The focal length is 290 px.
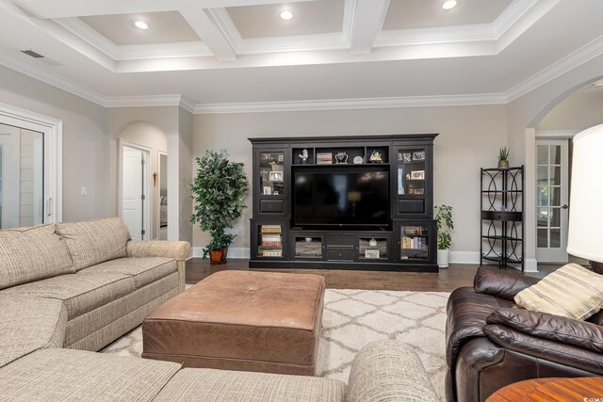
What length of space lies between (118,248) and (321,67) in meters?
3.05

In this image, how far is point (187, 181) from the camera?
16.2ft

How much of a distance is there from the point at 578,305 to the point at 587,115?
16.0 ft

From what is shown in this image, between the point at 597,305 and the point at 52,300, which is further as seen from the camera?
the point at 52,300

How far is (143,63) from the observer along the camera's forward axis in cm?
371

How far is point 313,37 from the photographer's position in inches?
132

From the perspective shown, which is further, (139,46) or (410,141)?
(410,141)

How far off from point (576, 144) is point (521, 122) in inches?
173

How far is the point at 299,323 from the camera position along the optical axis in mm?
1521

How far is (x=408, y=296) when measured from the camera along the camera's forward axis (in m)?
3.12

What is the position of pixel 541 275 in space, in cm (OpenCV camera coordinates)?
(334, 104, 399)

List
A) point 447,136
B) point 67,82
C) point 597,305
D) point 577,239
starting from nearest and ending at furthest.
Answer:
point 577,239 < point 597,305 < point 67,82 < point 447,136

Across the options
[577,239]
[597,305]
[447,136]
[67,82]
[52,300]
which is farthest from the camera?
[447,136]

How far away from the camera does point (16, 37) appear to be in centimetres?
289

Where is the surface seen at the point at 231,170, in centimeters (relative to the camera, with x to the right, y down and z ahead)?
(-115, -49, 467)

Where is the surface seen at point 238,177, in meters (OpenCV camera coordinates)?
(-1.03, -0.39, 4.69)

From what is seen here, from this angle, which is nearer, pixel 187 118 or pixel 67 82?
pixel 67 82

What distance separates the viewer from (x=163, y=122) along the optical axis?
4.70 meters

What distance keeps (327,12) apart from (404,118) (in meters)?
2.40

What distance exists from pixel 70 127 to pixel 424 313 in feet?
16.8

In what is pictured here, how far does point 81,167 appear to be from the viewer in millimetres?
4289

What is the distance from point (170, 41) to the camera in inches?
140

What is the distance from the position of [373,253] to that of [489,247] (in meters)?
1.99
